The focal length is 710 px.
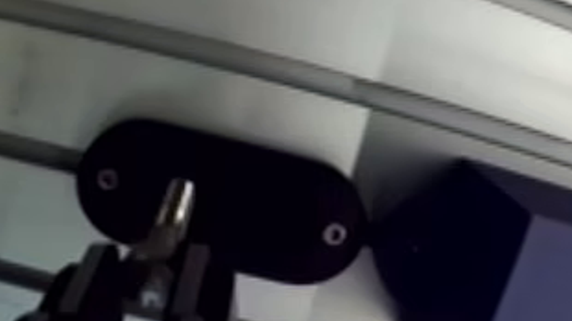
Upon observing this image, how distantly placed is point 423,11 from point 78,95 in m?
0.126

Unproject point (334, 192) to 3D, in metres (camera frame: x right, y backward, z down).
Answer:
(0.017, -0.248, 0.011)

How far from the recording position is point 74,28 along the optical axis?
24.5 cm

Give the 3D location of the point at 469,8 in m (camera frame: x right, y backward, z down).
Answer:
(0.066, -0.244, -0.055)

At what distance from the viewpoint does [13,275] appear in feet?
0.867

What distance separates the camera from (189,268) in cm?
16.2

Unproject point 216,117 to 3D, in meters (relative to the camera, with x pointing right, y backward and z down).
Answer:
(-0.024, -0.249, -0.015)

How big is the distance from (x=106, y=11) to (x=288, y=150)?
3.20 inches

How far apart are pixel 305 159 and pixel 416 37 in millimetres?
59

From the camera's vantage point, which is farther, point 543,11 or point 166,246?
point 543,11

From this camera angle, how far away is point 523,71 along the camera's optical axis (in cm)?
25.0

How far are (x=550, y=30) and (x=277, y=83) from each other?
4.07 inches

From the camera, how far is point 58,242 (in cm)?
25.6

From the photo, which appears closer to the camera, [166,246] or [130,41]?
[166,246]

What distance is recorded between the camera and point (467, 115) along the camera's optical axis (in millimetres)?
259

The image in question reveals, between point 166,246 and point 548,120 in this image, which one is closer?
point 166,246

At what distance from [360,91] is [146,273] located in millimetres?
117

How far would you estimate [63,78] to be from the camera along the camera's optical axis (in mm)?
242

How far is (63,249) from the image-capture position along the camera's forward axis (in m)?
0.257

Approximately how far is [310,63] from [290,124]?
0.075ft

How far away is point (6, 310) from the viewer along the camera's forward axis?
26.1cm
